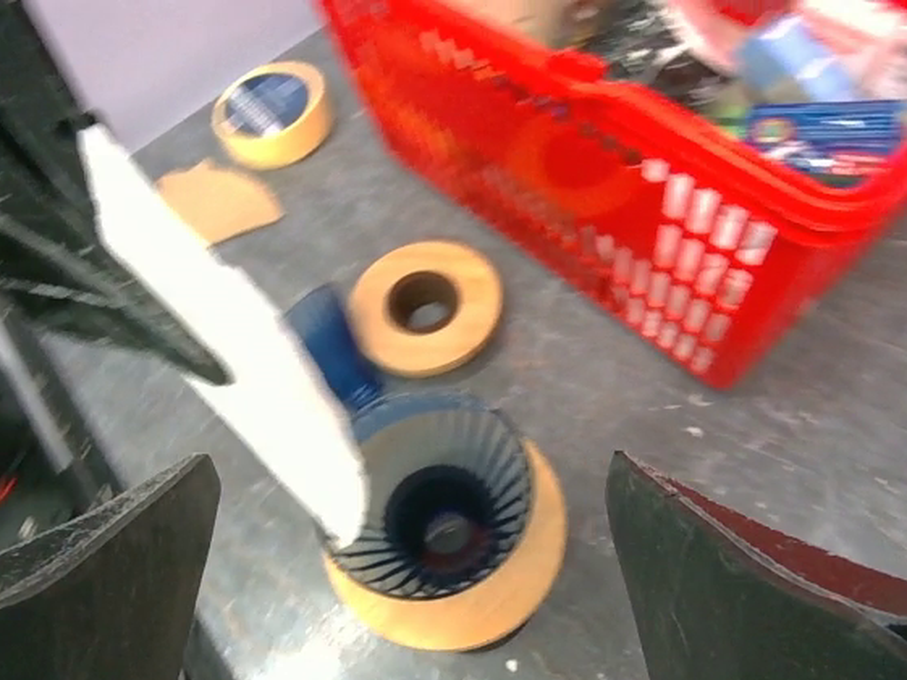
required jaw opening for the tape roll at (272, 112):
114 mm.
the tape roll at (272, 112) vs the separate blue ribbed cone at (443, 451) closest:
The separate blue ribbed cone.
